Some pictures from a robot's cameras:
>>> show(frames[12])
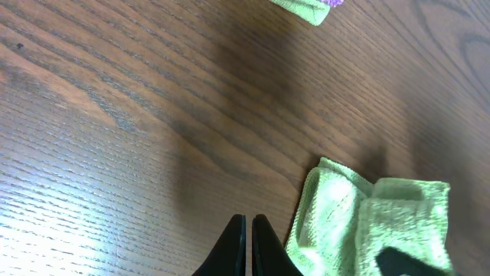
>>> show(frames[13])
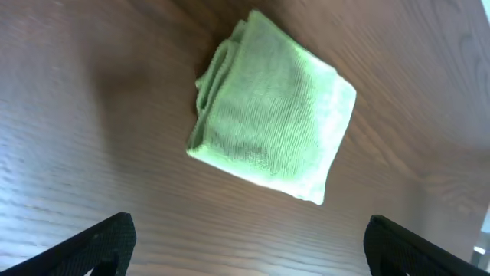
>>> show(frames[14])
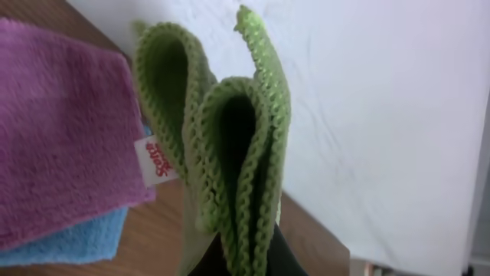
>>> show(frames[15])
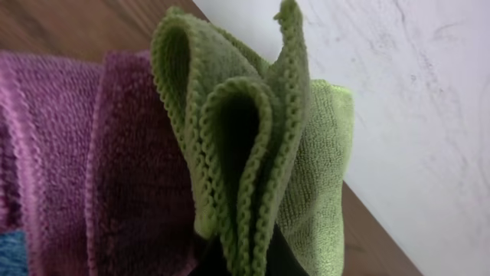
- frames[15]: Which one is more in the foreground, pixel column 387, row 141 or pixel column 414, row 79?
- Pixel column 414, row 79.
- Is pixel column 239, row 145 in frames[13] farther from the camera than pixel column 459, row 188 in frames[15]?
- No.
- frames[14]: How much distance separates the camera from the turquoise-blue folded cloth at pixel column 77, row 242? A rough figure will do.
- 17 cm.
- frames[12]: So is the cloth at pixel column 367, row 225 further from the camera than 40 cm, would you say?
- No.
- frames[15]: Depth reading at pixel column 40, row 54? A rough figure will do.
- 16 cm.
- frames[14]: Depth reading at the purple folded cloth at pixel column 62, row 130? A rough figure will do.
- 15 cm.
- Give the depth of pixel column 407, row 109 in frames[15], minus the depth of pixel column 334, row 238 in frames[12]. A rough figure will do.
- 8 cm.
